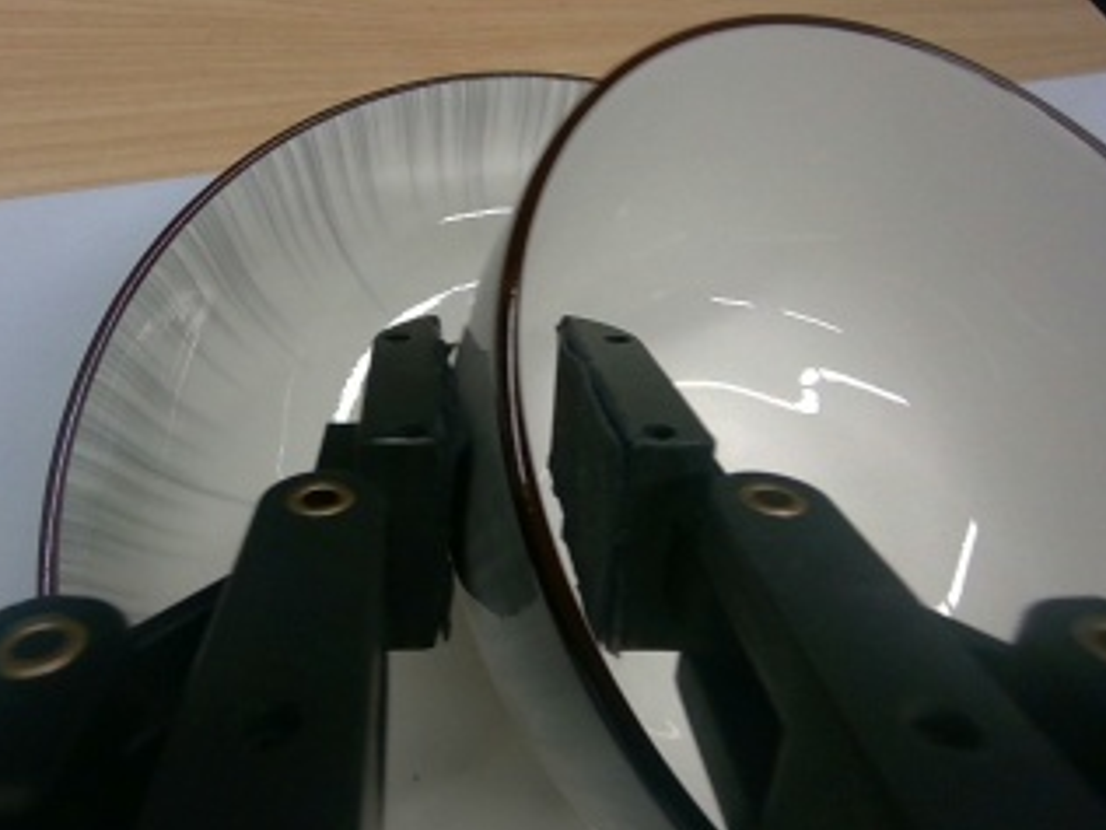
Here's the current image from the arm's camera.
**Question:** Width of the plate please.
**Answer:** about 38 millimetres

**Question:** What distance is there between the bowl at pixel (831, 348) and the plate at pixel (236, 348)?
**Answer:** about 119 millimetres

**Question:** Given the bowl and the plate, return the one closer to the camera.
**Answer:** the plate

